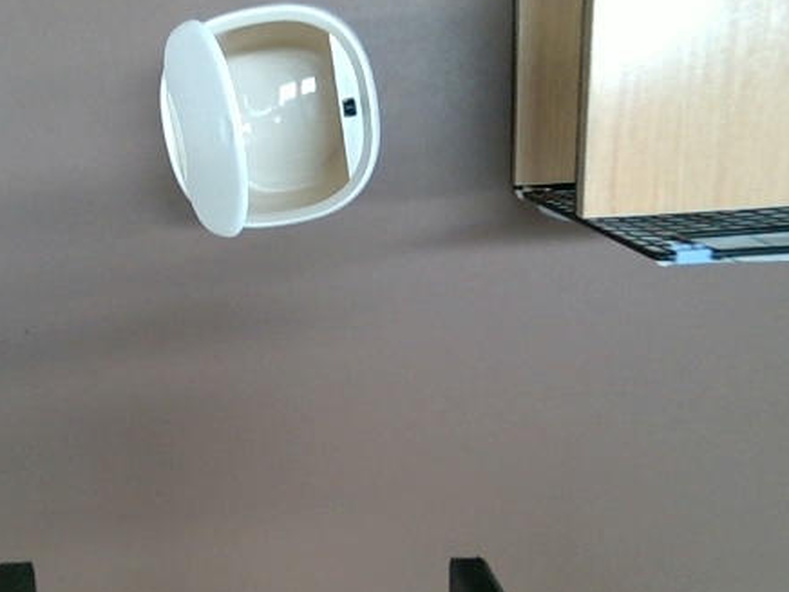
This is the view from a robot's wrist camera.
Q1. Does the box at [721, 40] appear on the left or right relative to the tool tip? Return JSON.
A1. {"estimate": "right"}

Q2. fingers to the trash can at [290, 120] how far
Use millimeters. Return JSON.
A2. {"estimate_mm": 445}

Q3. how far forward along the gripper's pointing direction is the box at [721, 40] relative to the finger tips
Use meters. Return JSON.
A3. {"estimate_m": 0.249}

